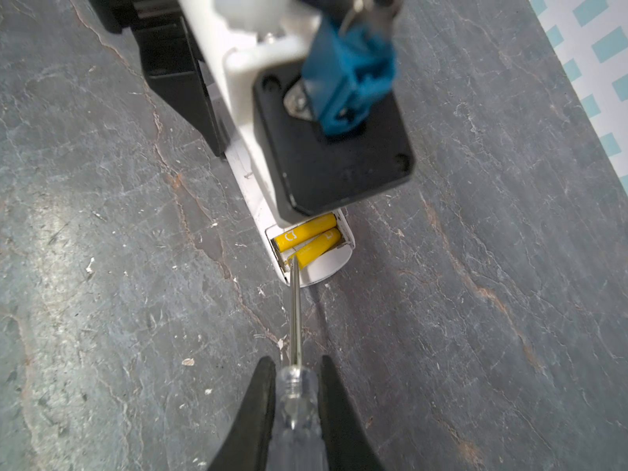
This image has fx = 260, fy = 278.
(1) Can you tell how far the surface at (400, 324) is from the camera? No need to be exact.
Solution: 21 cm.
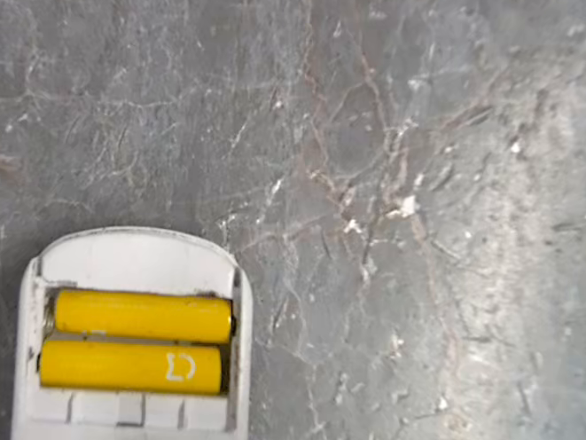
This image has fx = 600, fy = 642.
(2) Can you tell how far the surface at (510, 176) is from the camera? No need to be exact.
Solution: 17 cm.
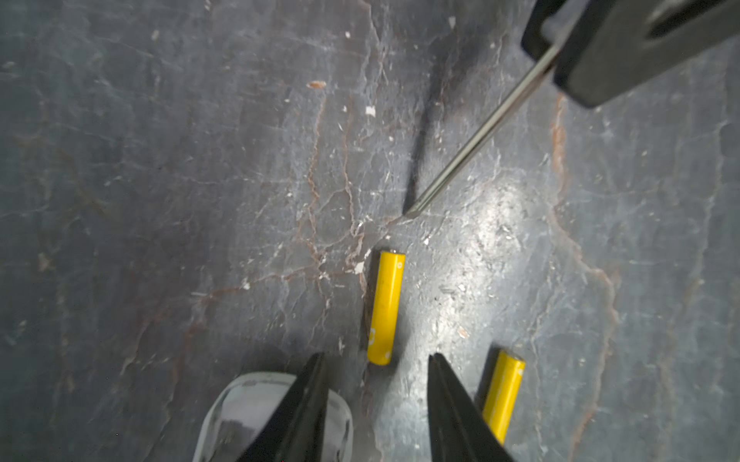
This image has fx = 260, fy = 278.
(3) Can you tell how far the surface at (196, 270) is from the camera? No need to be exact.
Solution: 11 cm.
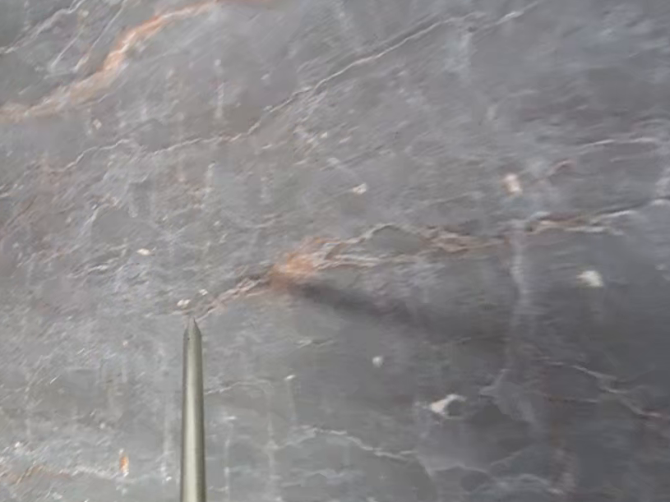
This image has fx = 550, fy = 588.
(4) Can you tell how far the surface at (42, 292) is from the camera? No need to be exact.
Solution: 19 cm.
